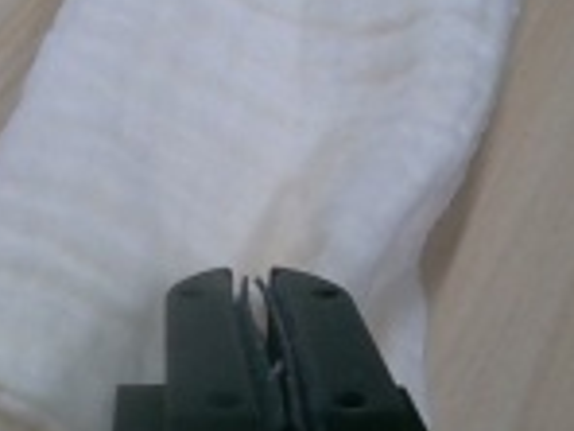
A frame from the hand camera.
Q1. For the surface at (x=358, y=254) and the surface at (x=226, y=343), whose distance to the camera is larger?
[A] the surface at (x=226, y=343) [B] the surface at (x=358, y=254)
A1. B

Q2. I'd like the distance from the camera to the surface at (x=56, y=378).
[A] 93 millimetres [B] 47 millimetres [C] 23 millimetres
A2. A

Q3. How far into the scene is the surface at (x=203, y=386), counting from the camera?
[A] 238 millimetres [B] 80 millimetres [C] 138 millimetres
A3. B

